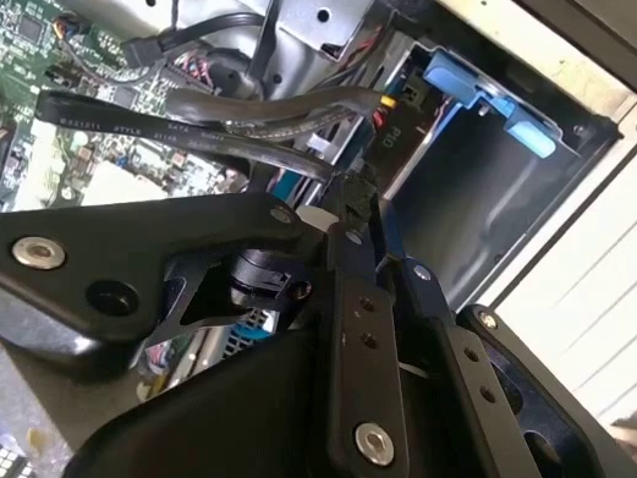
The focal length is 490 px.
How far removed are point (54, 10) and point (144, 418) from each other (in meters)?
0.29

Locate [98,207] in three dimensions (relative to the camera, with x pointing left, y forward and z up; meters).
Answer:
(0.038, 0.085, 0.005)

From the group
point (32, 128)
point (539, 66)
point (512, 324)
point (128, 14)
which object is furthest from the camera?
point (512, 324)

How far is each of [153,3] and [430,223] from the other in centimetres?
20.1

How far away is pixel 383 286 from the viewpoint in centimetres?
12.3

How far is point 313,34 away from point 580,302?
0.953ft

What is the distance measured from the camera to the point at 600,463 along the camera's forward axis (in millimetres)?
82

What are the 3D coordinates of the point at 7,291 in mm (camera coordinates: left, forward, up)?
(40, 64, -7)

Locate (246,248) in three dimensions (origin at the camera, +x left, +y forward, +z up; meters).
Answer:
(0.015, 0.099, -0.002)

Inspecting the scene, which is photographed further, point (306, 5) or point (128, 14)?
point (128, 14)

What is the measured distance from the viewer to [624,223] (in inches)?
12.88

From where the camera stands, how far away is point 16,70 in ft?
0.94

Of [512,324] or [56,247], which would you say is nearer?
[56,247]

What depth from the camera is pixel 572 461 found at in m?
0.09

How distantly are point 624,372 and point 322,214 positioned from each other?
38.6 centimetres

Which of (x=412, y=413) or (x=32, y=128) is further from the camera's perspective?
(x=32, y=128)

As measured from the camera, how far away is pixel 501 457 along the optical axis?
6.9cm

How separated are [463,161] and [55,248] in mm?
207

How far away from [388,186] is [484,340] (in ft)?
0.24

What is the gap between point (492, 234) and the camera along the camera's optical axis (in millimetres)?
191

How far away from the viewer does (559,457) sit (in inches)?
3.61

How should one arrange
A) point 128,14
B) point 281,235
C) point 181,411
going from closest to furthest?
1. point 181,411
2. point 281,235
3. point 128,14

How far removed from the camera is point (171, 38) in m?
0.26
